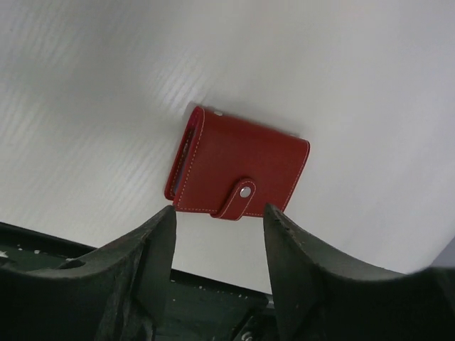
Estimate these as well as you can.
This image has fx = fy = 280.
finger-to-dark red card holder at x=236, y=165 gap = 0.067 m
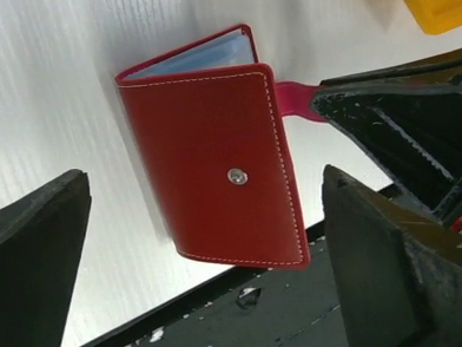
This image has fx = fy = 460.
finger-to-dark red card holder at x=206, y=126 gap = 0.054 m
